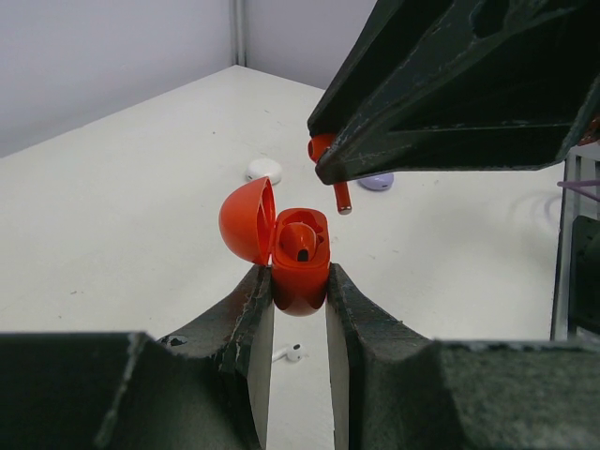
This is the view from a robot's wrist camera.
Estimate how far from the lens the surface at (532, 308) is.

375 mm

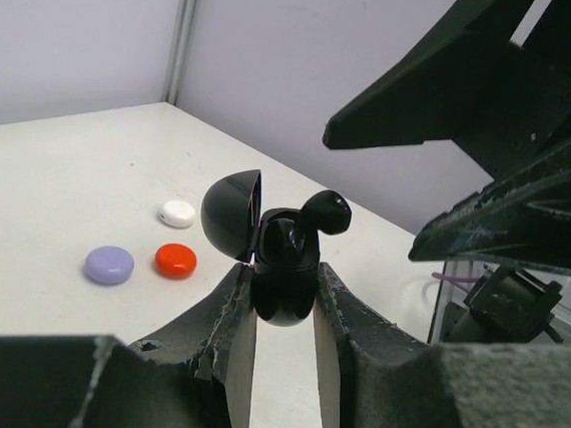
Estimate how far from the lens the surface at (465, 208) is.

122 mm

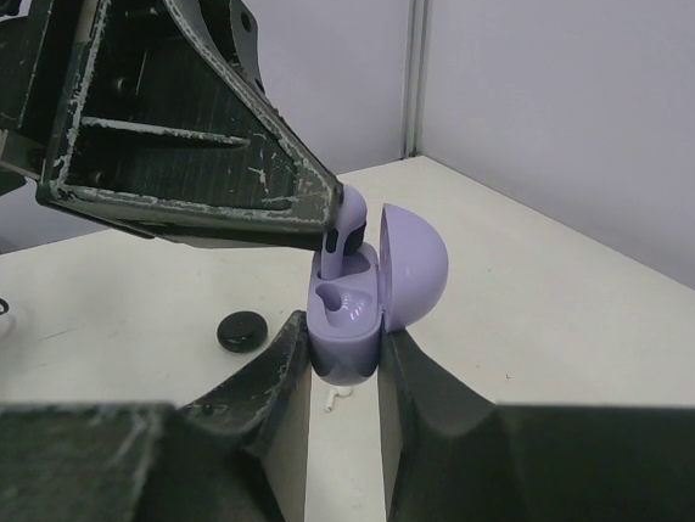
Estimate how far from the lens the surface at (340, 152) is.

899 mm

